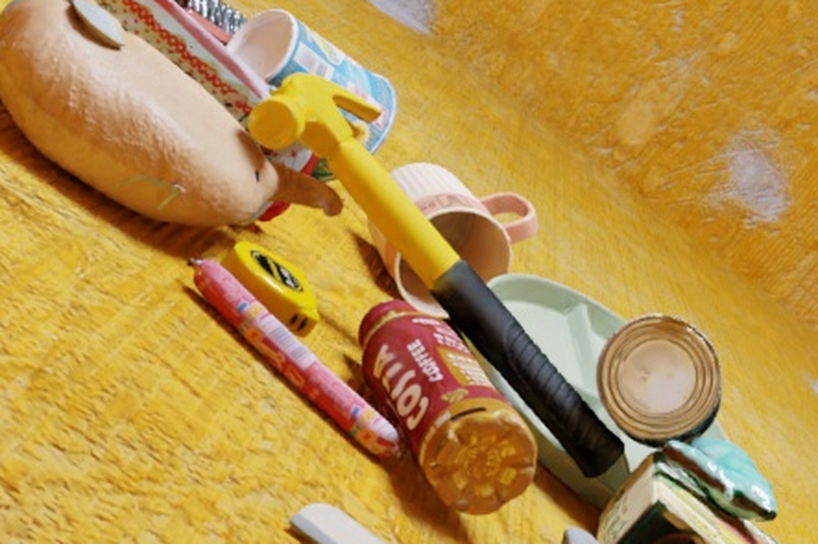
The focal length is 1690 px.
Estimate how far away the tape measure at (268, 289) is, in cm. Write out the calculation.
Edge pixels: (233, 244), (318, 322)
True size ~ 6.3 cm
Size in pixels = sqrt((318 - 233)**2 + (322 - 244)**2) = 115 px
Distance = focal length * true size / size in pixels = 1690 * 6.3 / 115 = 92.6 cm
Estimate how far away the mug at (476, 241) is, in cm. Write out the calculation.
Edge pixels: (391, 175), (538, 227)
True size ~ 11.2 cm
Size in pixels = sqrt((538 - 391)**2 + (227 - 175)**2) = 156 px
Distance = focal length * true size / size in pixels = 1690 * 11.2 / 156 = 121.3 cm
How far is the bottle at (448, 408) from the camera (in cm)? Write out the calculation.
Edge pixels: (379, 303), (508, 503)
True size ~ 12.7 cm
Size in pixels = sqrt((508 - 379)**2 + (503 - 303)**2) = 238 px
Distance = focal length * true size / size in pixels = 1690 * 12.7 / 238 = 90.2 cm
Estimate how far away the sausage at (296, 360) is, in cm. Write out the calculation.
Edge pixels: (191, 263), (397, 456)
True size ~ 14.5 cm
Size in pixels = sqrt((397 - 191)**2 + (456 - 263)**2) = 282 px
Distance = focal length * true size / size in pixels = 1690 * 14.5 / 282 = 86.9 cm
